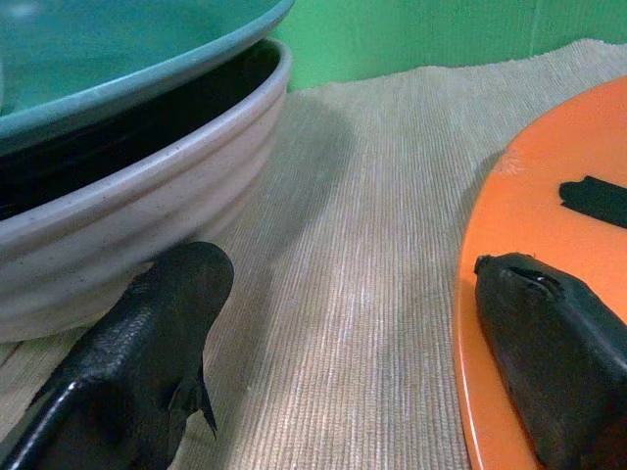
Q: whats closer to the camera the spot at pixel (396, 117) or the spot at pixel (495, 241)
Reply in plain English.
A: Looks like the spot at pixel (495, 241).
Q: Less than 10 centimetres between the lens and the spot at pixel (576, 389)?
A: Yes.
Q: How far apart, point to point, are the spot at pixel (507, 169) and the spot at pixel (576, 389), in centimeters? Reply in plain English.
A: Close to 8.6 centimetres.
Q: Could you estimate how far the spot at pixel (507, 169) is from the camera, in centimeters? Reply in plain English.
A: Approximately 13.3 centimetres.
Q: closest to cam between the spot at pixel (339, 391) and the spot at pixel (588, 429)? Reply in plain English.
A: The spot at pixel (588, 429).
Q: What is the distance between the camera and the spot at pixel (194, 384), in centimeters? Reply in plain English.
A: Maybe 8.0 centimetres.
